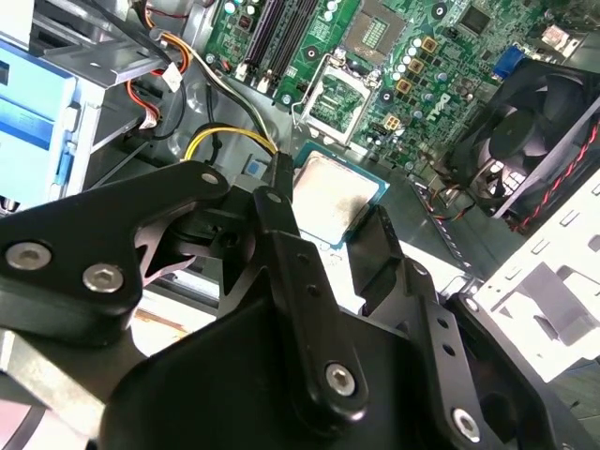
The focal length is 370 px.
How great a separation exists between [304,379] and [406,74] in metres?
0.310

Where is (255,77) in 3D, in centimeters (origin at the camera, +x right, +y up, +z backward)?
(-3.7, 12.3, -31.1)

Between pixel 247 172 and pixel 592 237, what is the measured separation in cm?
38.2

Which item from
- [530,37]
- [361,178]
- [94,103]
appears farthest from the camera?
[530,37]

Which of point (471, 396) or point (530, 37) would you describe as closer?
point (471, 396)

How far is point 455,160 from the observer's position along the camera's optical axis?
0.288m

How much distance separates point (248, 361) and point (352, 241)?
104mm

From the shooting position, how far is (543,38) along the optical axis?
27.9 cm

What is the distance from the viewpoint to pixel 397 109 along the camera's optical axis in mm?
330

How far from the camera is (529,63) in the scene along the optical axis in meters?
0.250

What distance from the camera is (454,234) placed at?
290 mm

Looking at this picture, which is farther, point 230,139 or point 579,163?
point 230,139

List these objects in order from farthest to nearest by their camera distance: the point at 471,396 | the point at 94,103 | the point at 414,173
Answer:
the point at 414,173 → the point at 94,103 → the point at 471,396

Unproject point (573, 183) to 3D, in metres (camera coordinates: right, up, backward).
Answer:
(0.151, 0.022, -0.201)

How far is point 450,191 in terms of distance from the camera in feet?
1.101

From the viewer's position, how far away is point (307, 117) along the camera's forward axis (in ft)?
1.029

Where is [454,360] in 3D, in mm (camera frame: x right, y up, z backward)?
(35, -31, -83)

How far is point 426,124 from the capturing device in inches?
13.24

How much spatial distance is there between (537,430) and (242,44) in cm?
31.2

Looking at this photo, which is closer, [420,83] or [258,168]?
[420,83]

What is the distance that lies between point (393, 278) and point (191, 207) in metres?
0.071

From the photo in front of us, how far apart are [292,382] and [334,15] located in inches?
11.89

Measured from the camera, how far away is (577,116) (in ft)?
0.640
